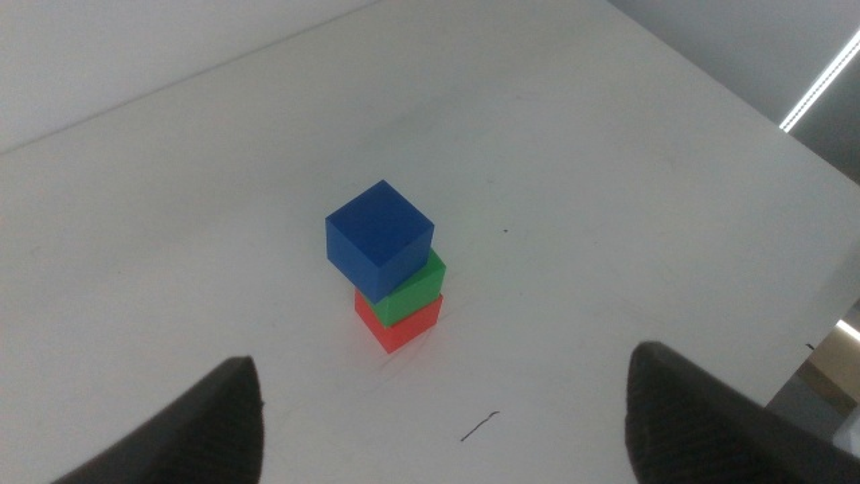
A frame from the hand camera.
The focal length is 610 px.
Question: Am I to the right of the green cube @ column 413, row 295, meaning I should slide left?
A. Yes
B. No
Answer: A

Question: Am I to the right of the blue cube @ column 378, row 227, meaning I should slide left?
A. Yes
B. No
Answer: A

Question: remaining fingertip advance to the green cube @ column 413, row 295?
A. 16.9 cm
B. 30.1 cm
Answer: B

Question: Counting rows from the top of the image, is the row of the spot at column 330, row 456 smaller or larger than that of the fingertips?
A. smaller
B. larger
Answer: B

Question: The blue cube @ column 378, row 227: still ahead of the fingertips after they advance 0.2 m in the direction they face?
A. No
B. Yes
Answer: B

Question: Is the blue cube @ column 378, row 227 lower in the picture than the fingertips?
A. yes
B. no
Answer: B

